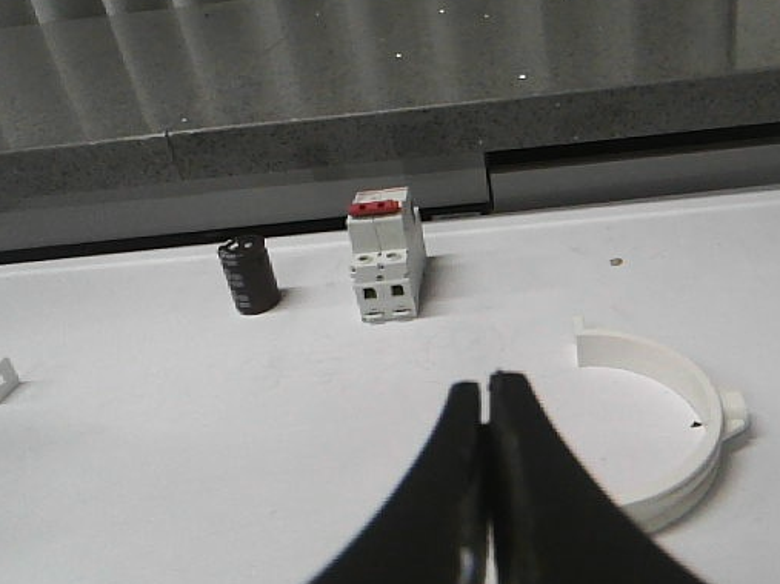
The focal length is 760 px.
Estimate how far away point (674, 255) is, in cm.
51.1
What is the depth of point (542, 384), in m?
0.409
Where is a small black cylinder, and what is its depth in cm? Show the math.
Position in the image: (245, 258)
Edge pixels: (238, 236), (260, 313)
Size in pixels = √((260 − 238)² + (313 − 236)²) = 80 px
Actual size ≈ 5.3 cm
Distance = focal length × actual size / size in pixels = 760 × 5.3 / 80 = 50.4 cm
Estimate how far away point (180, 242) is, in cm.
61.2
